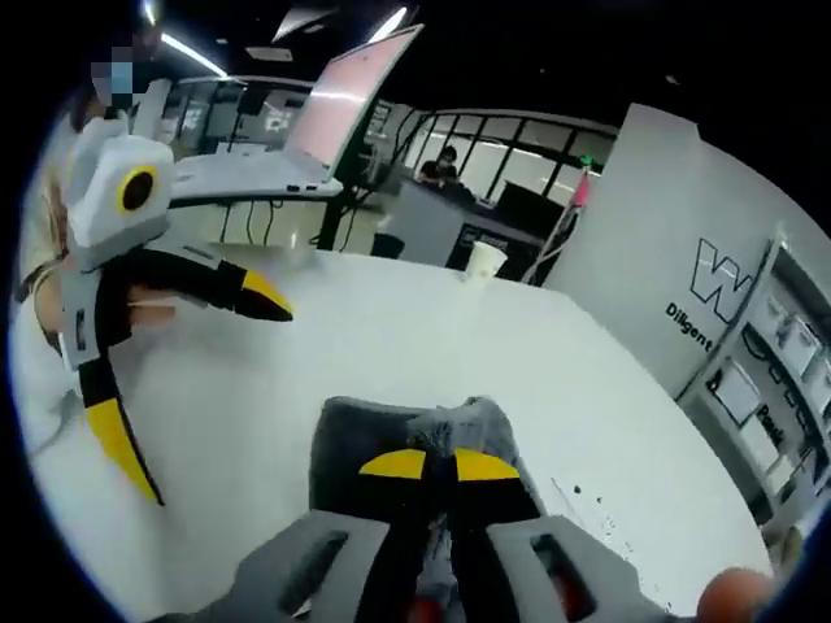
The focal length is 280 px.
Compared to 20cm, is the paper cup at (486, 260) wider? no
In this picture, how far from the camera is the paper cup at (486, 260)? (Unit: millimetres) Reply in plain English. The distance from the camera to the paper cup at (486, 260) is 539mm.
